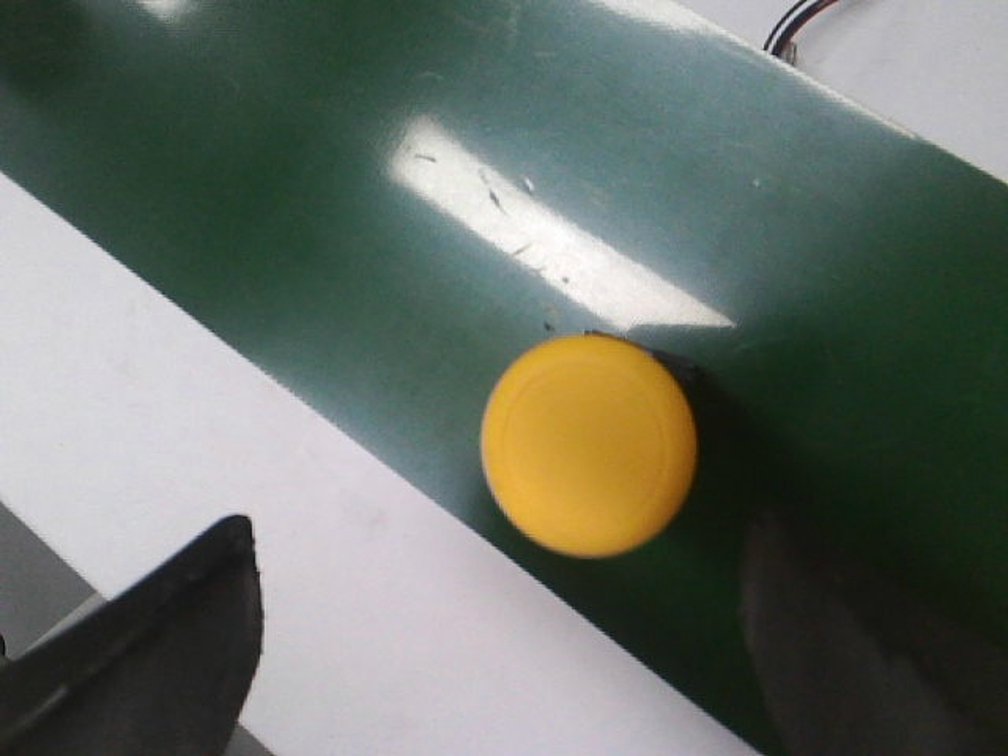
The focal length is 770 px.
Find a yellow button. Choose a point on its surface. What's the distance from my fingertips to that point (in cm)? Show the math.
Where the fingertips would meet: pixel (519, 572), depth: about 11.7 cm
Yellow button: pixel (589, 432), depth: about 13.1 cm
Ahead = object depth - fingertip depth = 13.1 - 11.7 = 1.4 cm
Right of the fingertips: about 1.2 cm
Down from the fingertips: about -2.0 cm
Total distance = sqrt(ahead^2 + right^2 + down^2) = sqrt(1.4^2 + 1.2^2 + (-2.0)^2) = 2.7 cm
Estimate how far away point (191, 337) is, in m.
0.320
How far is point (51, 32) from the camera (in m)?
0.255
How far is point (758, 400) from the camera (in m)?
0.200
